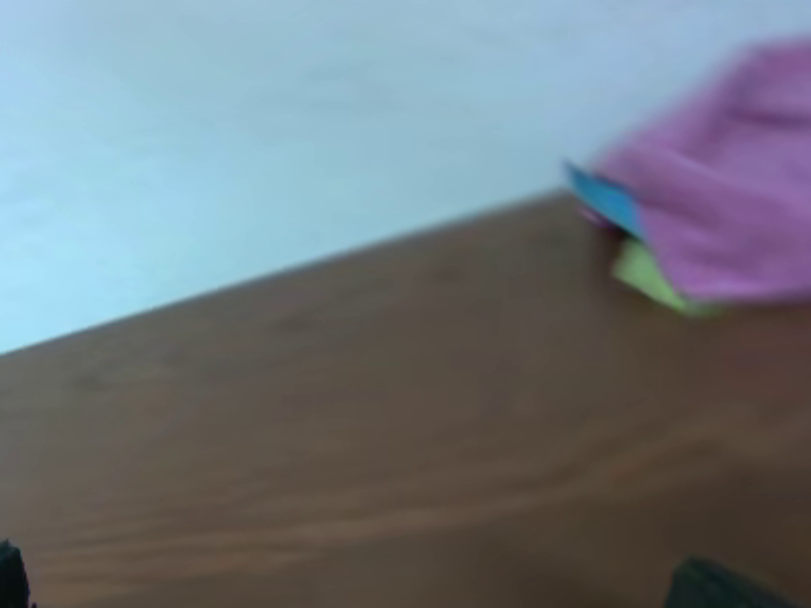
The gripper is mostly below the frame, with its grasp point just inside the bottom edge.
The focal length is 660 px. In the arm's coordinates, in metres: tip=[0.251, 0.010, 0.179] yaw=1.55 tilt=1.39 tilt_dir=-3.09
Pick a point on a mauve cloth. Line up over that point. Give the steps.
Mauve cloth: at (805, 179)
Where the gripper would land: below the image
Error right in the image ≈ 0.227 m
Error up in the image ≈ 0.308 m
Image right, in the arm's axes = (cos(yaw), sin(yaw)) = (cos(1.55), sin(1.55)) = (0.021, 1.000)
Image up, in the arm's axes = (-sin(yaw), cos(yaw)) = (-1.000, 0.021)
Move = error right × image right + error up × image up = 0.227 × (0.021, 1.000) + 0.308 × (-1.000, 0.021) = (-0.303, 0.233) m
New position = tip + move = (0.251, 0.010) + (-0.303, 0.233) = (-0.052, 0.243) m
Distance to move = √((-0.303)² + 0.233²) = 0.382 m
Lined up before moving (within 0.02 m)? 0.382 ≥ 0.02, so no
